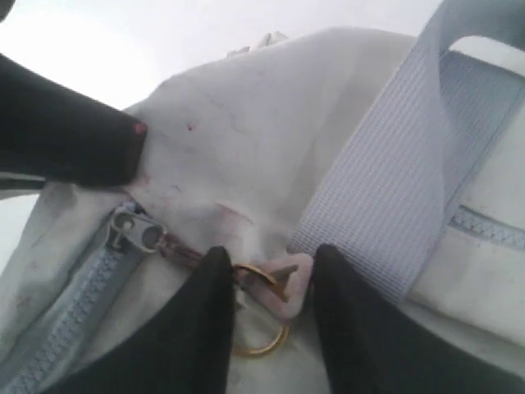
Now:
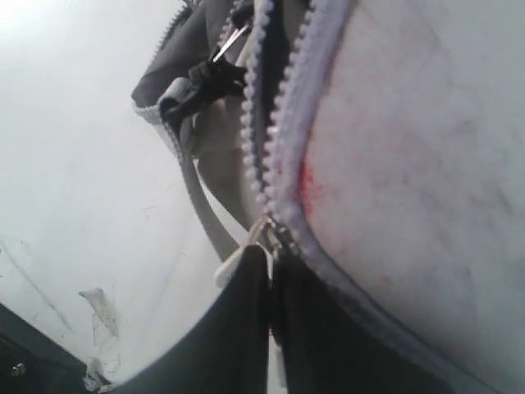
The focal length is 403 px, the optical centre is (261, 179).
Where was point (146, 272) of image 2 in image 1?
out of view
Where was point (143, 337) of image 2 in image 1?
out of view
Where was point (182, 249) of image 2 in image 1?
out of view
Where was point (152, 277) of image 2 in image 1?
out of view
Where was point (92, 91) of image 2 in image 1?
out of view
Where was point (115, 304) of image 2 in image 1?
out of view
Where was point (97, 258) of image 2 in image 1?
out of view
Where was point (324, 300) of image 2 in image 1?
on the gripper
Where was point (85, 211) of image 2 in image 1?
out of view
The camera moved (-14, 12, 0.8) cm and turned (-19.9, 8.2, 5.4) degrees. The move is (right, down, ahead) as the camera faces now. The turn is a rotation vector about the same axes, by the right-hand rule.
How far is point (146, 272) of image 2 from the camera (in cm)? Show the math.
Match in image 1: out of view, so can't triangulate
Depth by eye ≈ 26.9 cm
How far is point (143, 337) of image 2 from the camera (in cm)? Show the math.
Match in image 1: out of view, so can't triangulate
Depth by eye ≈ 26.7 cm
